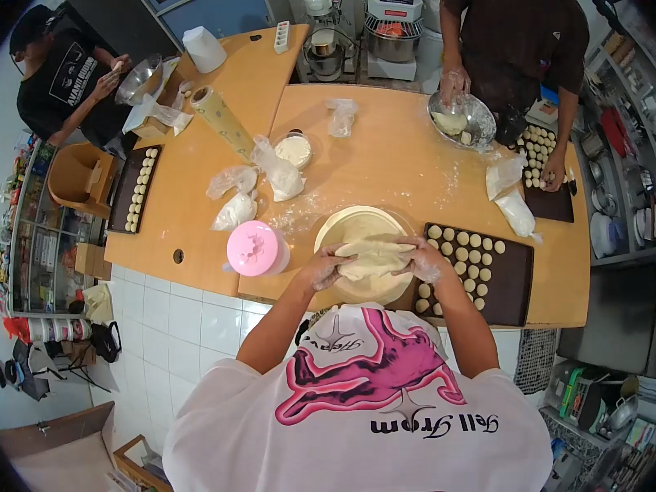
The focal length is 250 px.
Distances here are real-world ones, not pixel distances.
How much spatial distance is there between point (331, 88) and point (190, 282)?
78.8 cm

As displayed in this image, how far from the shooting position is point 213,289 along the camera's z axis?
67.9 centimetres

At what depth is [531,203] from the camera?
1.888 ft

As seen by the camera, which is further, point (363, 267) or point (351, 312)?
point (363, 267)

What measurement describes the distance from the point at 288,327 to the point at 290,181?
35.7 centimetres

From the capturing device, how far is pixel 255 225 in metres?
0.54

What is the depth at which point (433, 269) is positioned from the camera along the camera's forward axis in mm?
453

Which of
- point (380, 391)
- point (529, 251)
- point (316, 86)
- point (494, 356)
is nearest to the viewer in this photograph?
point (380, 391)

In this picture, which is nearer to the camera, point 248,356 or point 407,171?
point 248,356

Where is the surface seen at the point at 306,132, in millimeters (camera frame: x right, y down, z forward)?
(-66, -346, 716)

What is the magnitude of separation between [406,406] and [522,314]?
0.59 meters

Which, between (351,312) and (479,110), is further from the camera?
(479,110)

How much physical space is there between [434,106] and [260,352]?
2.564ft

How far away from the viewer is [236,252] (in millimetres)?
517

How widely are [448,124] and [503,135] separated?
188mm

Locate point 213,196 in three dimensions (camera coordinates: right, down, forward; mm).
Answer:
(-345, -150, 691)

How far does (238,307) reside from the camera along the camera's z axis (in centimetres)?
139.7

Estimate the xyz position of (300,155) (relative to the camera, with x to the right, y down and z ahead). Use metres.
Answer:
(-0.078, -0.250, 0.666)

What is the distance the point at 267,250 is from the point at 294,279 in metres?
0.09

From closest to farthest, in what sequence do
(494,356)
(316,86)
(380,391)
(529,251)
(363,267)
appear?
(380,391)
(494,356)
(363,267)
(529,251)
(316,86)

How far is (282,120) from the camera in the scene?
73.3 centimetres

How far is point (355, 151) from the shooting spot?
2.276 feet

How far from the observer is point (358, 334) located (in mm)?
369
